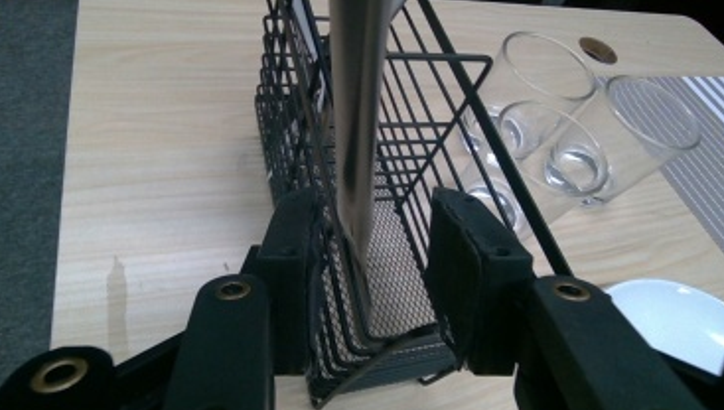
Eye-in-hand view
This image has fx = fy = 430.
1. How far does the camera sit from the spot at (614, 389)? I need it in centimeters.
Close to 5.2 cm.
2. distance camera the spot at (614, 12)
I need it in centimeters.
Somewhere near 59.9 cm.
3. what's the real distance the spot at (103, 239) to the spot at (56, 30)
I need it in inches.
approx 48.5 in
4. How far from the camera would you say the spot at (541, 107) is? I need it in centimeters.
Its depth is about 28.5 cm.
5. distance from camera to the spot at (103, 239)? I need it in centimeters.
It's roughly 24.4 cm from the lens.
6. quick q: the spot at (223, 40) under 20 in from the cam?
Yep.
